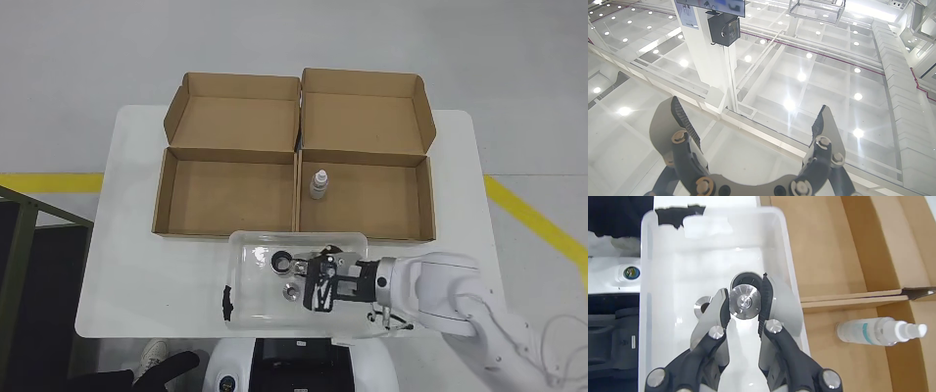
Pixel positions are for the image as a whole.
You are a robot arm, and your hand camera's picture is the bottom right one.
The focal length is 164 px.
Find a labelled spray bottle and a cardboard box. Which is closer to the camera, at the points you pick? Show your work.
Labelled spray bottle: at (874, 330), depth ≈ 21.9 cm
Cardboard box: at (914, 389), depth ≈ 25.1 cm
Compare the depths: 21.9 < 25.1
Closer to the camera: labelled spray bottle
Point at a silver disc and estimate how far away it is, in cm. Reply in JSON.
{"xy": [743, 303], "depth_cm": 12.4}
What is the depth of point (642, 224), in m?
0.211
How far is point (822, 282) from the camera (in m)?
0.324
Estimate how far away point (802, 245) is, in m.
0.338
